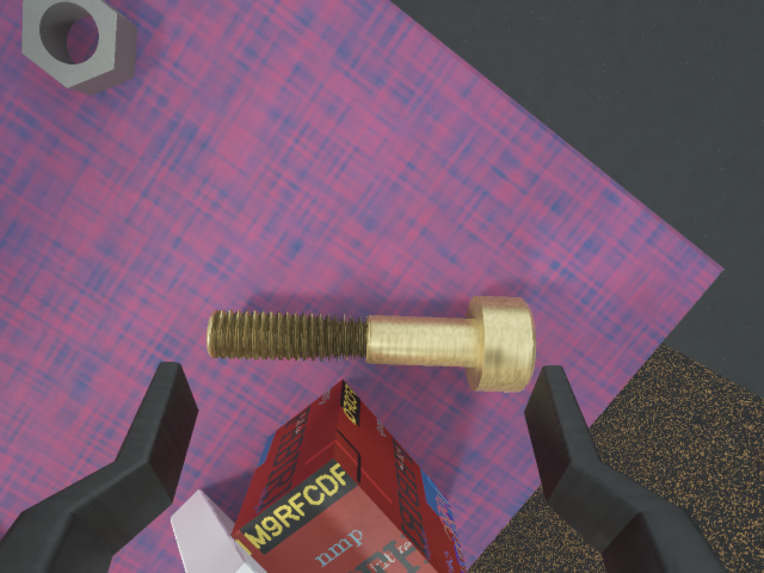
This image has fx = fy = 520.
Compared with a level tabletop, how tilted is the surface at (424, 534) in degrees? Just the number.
90
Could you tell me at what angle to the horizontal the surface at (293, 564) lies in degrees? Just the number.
0
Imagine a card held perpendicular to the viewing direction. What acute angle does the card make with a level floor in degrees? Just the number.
12
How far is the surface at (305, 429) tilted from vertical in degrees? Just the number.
0
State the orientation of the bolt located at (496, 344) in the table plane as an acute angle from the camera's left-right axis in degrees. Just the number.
3
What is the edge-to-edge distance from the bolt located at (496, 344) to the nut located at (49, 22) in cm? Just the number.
7.5
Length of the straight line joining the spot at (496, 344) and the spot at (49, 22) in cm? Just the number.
15.9
